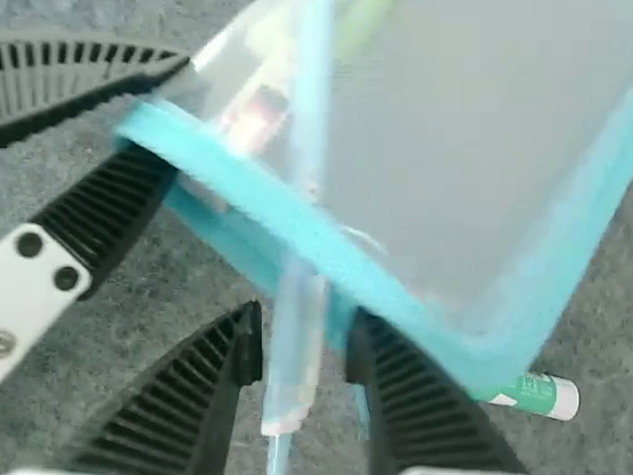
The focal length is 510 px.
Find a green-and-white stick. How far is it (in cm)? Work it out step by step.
Location: (532, 394)
Edge pixels: (522, 410), (531, 374)
Apparent size = sqrt((531 - 522)^2 + (410 - 374)^2) = 37 px
True size ≈ 1.8 cm
Depth = focal length * true size / apparent size = 510 * 1.8 / 37 = 24.8 cm
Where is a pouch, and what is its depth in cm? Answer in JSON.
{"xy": [481, 115], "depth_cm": 19.2}
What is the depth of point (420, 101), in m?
0.189
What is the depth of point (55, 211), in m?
0.138
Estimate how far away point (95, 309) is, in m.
0.242
